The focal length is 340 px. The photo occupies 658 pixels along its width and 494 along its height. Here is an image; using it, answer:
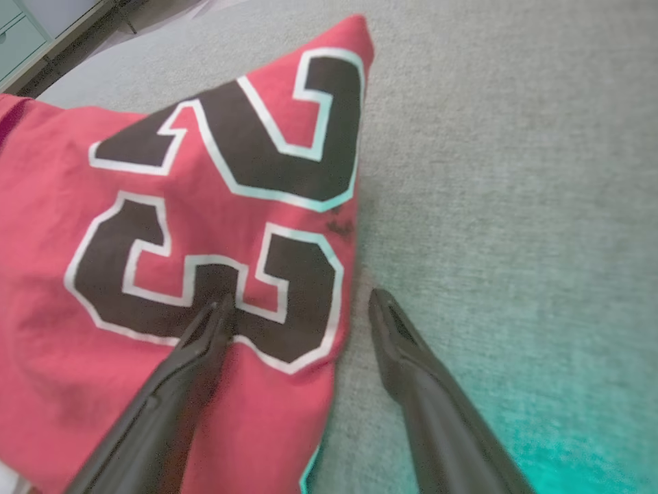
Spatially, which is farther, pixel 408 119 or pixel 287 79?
pixel 408 119

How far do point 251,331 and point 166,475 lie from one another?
0.149 feet

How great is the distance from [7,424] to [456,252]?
0.154 metres

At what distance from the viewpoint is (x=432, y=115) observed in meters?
0.143

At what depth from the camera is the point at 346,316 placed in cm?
9.9

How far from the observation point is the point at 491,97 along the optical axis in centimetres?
14.0

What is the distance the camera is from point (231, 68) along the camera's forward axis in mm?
242

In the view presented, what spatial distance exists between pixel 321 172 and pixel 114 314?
2.90 inches

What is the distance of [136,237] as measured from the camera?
0.093 m

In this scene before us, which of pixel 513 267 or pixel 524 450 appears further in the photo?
pixel 513 267

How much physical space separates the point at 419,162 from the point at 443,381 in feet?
0.273

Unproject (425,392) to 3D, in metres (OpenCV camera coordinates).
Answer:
(0.021, 0.031, 0.072)

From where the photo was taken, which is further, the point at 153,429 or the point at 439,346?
the point at 439,346

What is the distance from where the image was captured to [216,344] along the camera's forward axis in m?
0.086

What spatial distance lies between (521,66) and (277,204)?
12.1cm

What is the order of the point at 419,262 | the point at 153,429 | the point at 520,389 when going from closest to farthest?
the point at 153,429, the point at 520,389, the point at 419,262

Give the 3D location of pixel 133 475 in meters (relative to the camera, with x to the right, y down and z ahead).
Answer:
(-0.033, 0.039, 0.051)

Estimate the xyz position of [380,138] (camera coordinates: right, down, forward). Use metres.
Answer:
(0.020, -0.044, 0.145)

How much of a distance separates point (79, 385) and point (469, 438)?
4.05 inches

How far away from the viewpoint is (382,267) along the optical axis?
0.111 metres

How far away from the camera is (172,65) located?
29.6cm

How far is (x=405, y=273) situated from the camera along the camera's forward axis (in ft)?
0.353

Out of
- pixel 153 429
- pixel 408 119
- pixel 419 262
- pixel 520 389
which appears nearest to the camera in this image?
pixel 153 429
